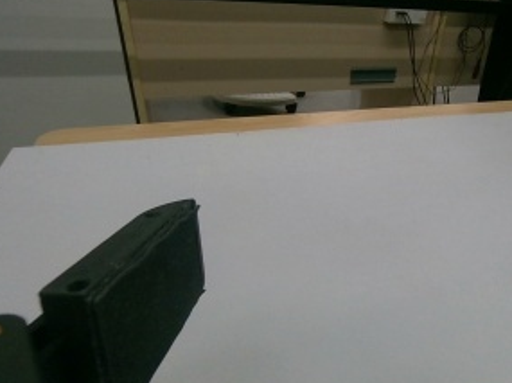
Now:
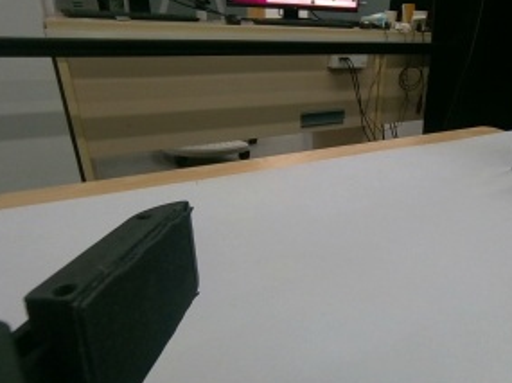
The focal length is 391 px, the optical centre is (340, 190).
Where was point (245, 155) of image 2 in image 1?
[291, 108]
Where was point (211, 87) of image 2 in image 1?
[262, 35]
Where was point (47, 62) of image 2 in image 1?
[108, 0]
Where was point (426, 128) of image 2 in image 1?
[482, 95]
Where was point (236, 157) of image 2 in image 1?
[283, 109]
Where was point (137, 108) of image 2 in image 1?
[190, 53]
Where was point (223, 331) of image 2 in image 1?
[250, 287]
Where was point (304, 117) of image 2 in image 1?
[354, 74]
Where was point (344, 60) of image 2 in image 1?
[401, 14]
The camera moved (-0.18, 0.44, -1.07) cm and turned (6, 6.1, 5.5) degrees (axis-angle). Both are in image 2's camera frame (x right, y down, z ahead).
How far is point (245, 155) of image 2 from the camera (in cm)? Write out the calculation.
Same point in image 1: (291, 108)
Lens distortion: small
Without the rotation = (291, 108) rotated by (-6, -6.1, -5.5) degrees = (243, 156)
Disparity in x = 243 - 245 = -2 px, too small to triangulate
Depth by eye ≈ 216.8 cm
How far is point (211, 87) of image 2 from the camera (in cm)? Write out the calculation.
Same point in image 1: (262, 35)
Lens distortion: small
Without the rotation = (262, 35) rotated by (-6, -6.1, -5.5) degrees = (208, 87)
Disparity in x = 208 - 211 = -3 px, too small to triangulate
Depth by eye ≈ 139.8 cm
